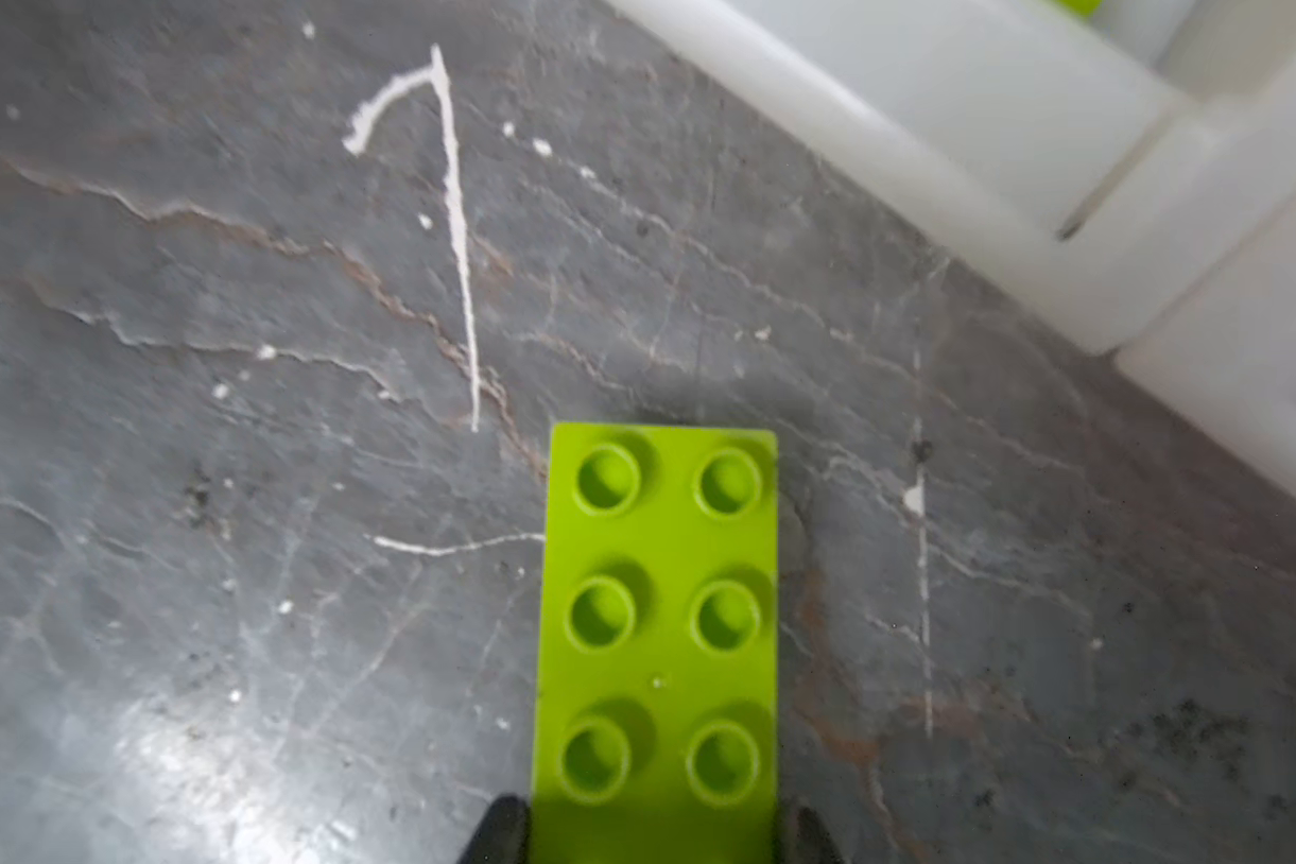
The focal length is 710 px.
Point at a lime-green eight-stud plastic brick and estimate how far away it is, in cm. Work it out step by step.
Location: (655, 740)
Edge pixels: (537, 693), (775, 702)
Span in pixels = sqrt((775 - 537)**2 + (702 - 693)**2) = 238 px
Physical span ~ 3.0 cm
Distance from the camera = focal length * physical span / span in pixels = 710 * 3.0 / 238 = 8.9 cm
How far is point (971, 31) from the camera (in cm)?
9.1
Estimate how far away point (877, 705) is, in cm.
11.6
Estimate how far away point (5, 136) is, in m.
0.13
